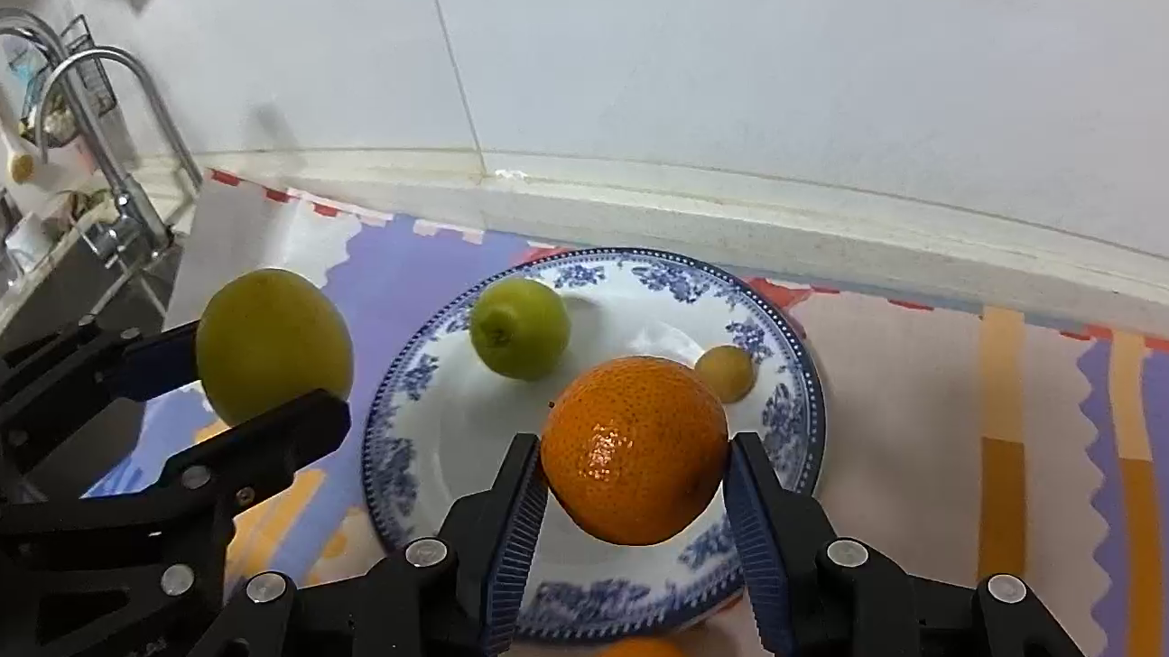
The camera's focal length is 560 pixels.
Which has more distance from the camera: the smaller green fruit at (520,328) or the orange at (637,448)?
smaller green fruit
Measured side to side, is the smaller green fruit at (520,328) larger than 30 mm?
Yep.
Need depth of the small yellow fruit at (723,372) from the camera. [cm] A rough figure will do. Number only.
25
